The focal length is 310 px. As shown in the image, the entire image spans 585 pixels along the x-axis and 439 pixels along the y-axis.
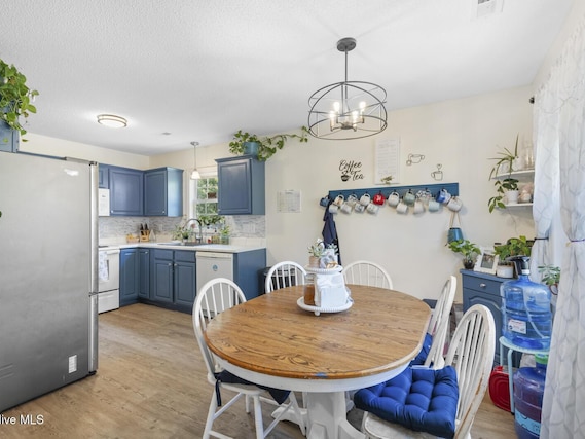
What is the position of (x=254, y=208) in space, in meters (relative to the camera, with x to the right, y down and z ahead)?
(-0.51, -0.15, 4.10)

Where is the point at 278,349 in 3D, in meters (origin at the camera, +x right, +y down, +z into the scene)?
(-0.06, 0.52, 1.23)

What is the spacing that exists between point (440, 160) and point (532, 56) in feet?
3.52

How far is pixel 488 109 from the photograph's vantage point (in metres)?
2.97

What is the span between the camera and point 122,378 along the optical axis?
2.40 metres

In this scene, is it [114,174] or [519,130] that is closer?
[519,130]

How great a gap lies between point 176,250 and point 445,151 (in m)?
3.52

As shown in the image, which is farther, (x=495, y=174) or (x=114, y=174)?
(x=114, y=174)

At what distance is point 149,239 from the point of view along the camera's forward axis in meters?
5.26

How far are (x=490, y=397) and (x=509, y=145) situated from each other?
6.92 feet

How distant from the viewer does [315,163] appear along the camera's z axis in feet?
12.8

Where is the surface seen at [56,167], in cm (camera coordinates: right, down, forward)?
(-170, -38, 216)

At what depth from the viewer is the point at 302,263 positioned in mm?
4008

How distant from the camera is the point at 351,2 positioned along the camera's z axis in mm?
1716

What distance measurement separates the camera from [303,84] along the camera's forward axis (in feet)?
8.93

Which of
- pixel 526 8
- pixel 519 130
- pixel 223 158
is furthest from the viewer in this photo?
pixel 223 158

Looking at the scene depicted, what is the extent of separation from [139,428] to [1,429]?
83 centimetres

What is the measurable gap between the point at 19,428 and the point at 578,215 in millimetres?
3272

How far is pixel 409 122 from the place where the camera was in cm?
333

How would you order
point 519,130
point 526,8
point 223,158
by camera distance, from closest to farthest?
point 526,8, point 519,130, point 223,158

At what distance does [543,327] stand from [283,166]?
3050mm

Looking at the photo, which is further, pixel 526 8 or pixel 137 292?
pixel 137 292

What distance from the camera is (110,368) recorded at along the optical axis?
2.55 m
